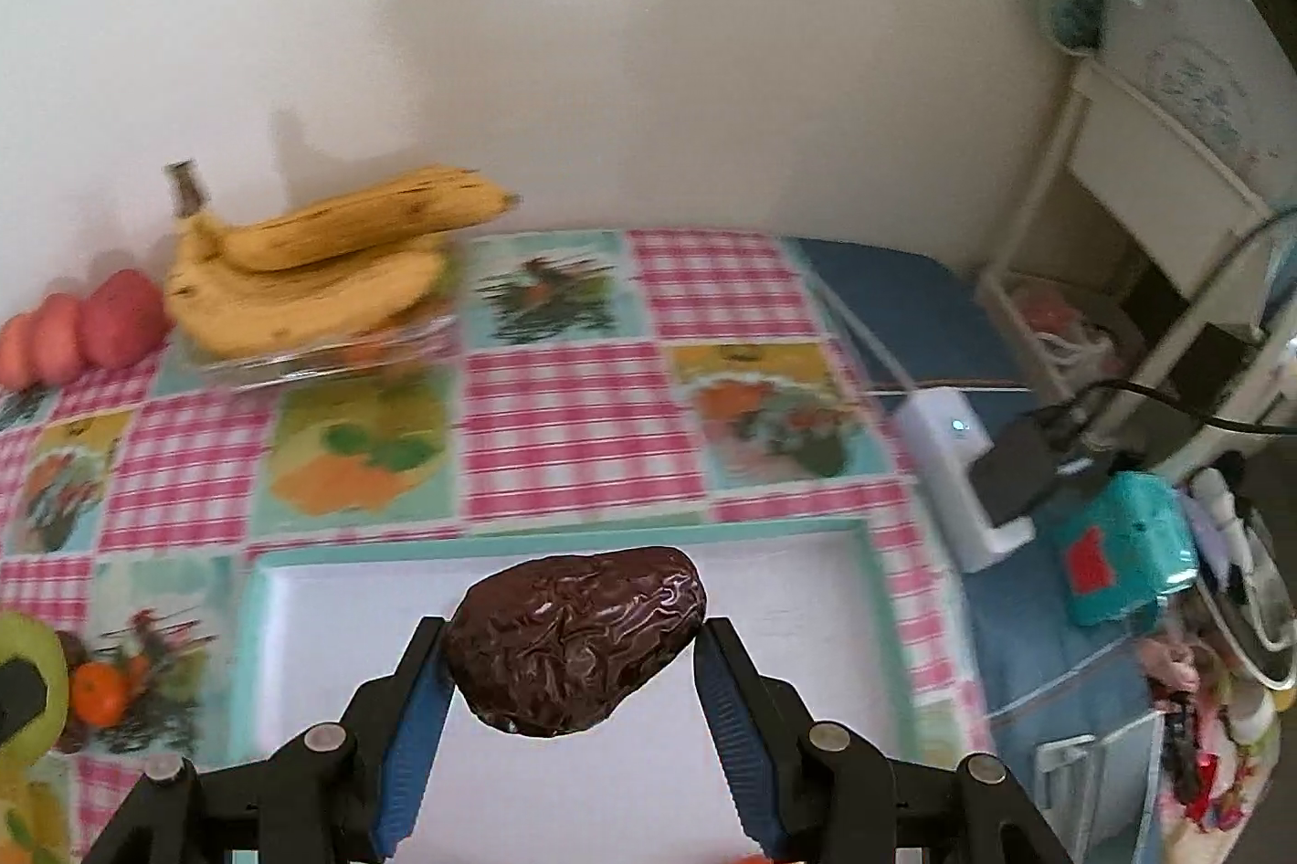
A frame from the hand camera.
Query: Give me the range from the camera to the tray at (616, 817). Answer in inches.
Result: 8 inches from the camera.
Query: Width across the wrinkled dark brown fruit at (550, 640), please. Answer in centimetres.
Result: Just about 4 centimetres.
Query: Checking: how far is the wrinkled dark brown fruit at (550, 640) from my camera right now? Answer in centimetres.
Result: That's 10 centimetres.
